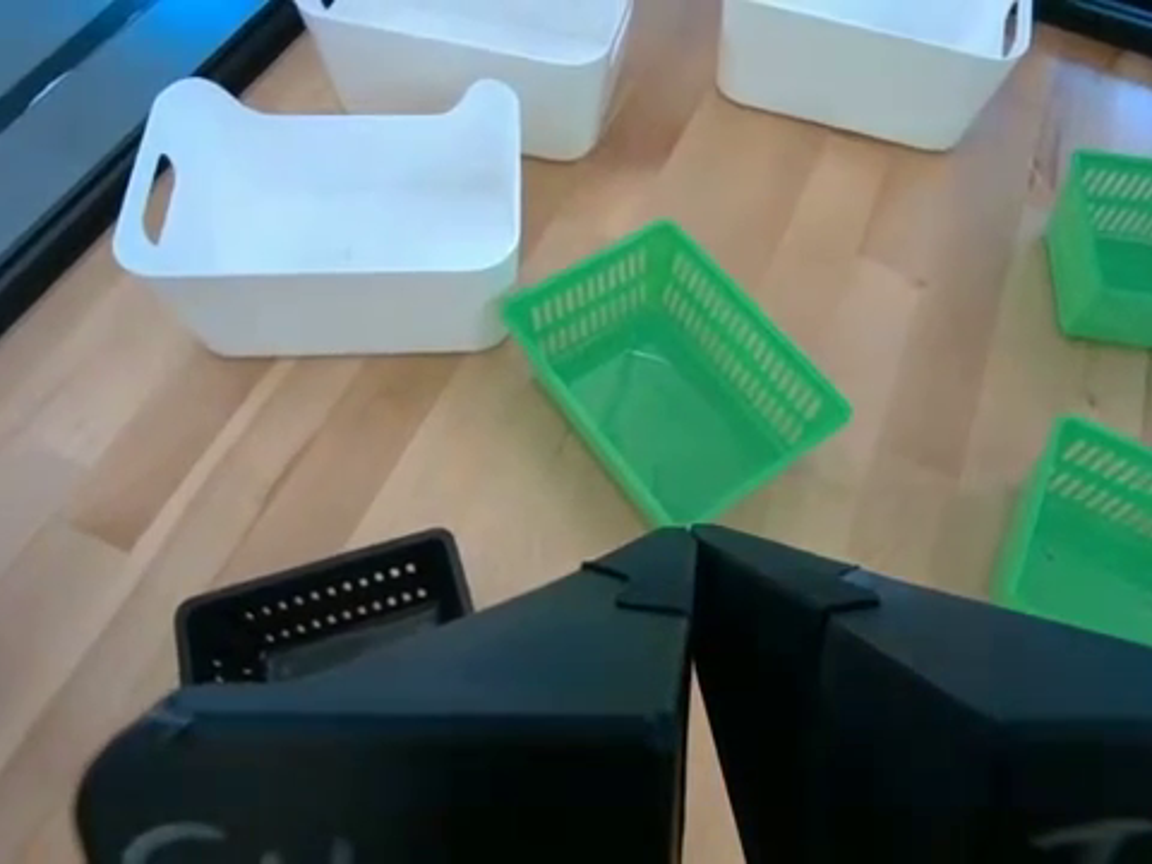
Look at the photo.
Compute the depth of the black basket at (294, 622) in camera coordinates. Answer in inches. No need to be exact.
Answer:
About 13 in.
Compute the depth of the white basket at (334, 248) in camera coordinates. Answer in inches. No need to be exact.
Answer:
About 19 in.
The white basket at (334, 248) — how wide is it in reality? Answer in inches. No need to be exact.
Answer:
About 8 in.
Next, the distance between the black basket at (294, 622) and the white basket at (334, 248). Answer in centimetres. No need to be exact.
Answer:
About 24 cm.
